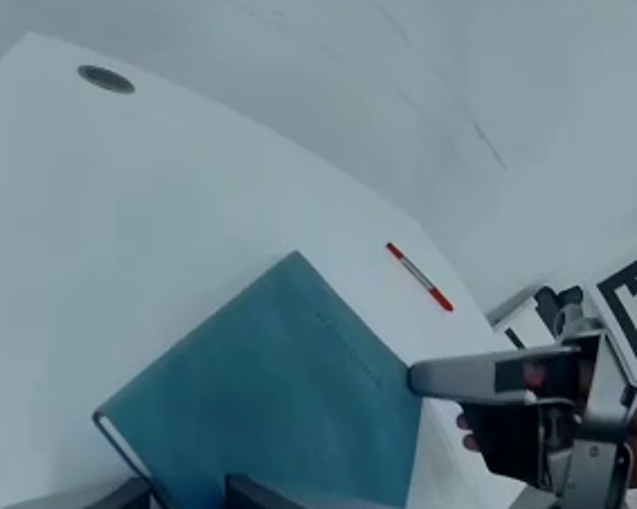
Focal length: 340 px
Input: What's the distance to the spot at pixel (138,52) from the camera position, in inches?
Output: 22.0 in.
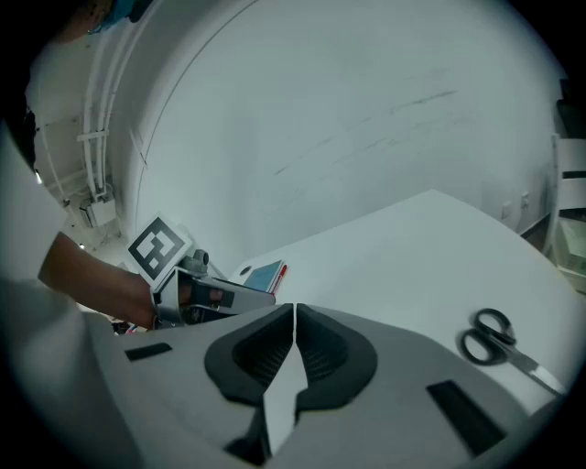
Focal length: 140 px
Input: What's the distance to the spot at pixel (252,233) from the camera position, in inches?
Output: 36.3 in.
